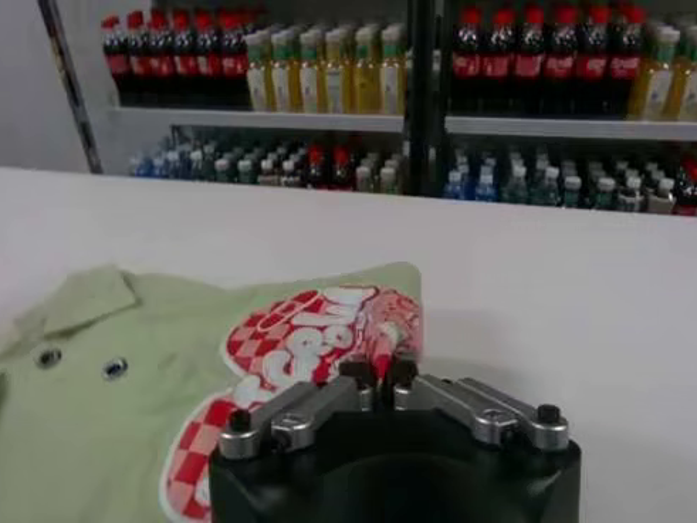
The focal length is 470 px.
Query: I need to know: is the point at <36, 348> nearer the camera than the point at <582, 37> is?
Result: yes
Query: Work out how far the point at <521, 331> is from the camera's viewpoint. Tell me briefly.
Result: The point at <521, 331> sits about 13.1 inches away.
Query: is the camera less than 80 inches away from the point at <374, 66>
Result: yes
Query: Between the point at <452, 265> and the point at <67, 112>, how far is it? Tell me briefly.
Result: About 93.4 inches apart.
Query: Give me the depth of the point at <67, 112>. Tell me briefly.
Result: Approximately 87.2 inches.
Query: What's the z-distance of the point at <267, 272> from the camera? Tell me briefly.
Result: Looks like 16.5 inches.
